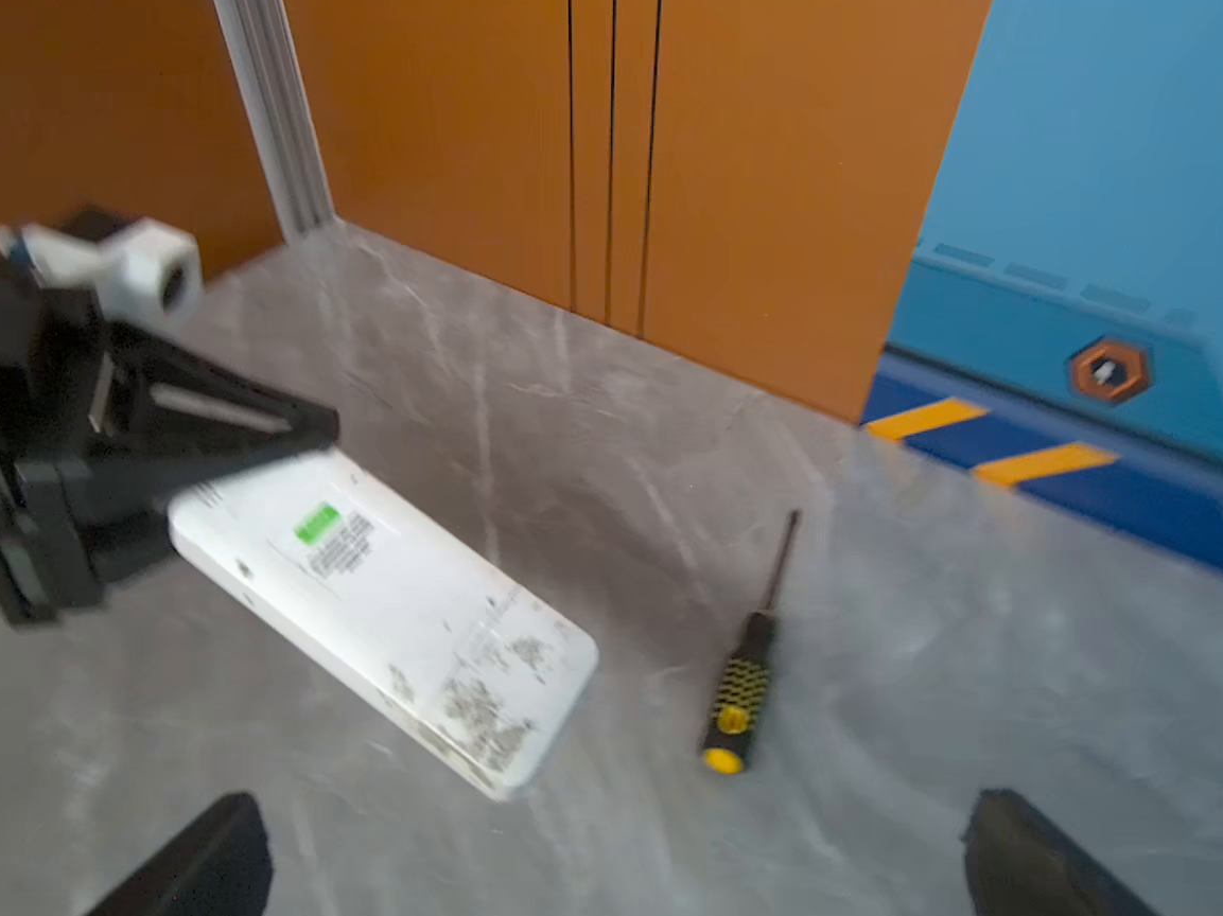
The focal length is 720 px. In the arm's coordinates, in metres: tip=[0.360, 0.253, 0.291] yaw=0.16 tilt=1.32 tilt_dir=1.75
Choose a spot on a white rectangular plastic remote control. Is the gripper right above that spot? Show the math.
White rectangular plastic remote control: at (381, 606)
Spot straight below the gripper: below the image
Gap right in the image ≈ -0.078 m
Gap up in the image ≈ 0.097 m
Image right, in the arm's axes = (cos(yaw), sin(yaw)) = (cos(0.16), sin(0.16)) = (0.987, 0.159)
Image up, in the arm's axes = (-sin(yaw), cos(yaw)) = (-0.159, 0.987)
Move = gap right × image right + gap up × image up = -0.078 × (0.987, 0.159) + 0.097 × (-0.159, 0.987) = (-0.092, 0.083) m
Goal = tip + move = (0.360, 0.253) + (-0.092, 0.083) = (0.268, 0.336) m
Distance to move = √((-0.092)² + 0.083²) = 0.124 m
Lined up (within 0.02 m)? 0.124 ≥ 0.02, so no
